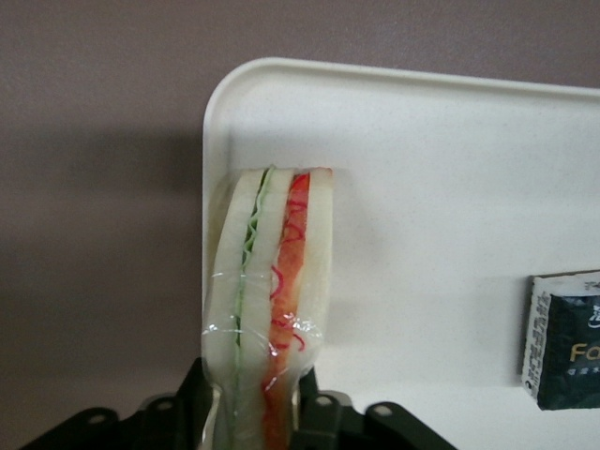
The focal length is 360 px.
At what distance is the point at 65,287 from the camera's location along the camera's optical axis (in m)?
0.215

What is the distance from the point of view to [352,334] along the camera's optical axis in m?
0.220

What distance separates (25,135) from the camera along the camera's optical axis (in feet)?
0.626

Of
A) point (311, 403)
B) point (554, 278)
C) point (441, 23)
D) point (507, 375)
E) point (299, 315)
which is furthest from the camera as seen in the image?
point (507, 375)

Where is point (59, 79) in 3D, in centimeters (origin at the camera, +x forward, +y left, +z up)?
(18.4, 12.3, 7.6)

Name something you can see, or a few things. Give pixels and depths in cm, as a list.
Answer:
- sandwich (272, 318): 13.5 cm

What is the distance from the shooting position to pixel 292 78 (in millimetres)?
182

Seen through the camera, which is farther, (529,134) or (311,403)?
(529,134)

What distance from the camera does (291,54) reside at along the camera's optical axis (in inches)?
7.11

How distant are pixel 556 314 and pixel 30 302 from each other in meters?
0.298

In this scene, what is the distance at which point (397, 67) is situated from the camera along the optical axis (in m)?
0.182

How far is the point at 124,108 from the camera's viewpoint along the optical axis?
7.38 inches

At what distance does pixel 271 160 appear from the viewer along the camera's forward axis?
0.192 metres

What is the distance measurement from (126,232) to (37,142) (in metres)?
0.064

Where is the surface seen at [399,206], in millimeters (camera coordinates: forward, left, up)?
(199, -53, 13)

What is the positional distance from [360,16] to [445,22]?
0.042 metres

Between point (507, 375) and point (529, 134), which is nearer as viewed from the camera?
point (529, 134)

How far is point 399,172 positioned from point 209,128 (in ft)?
0.333
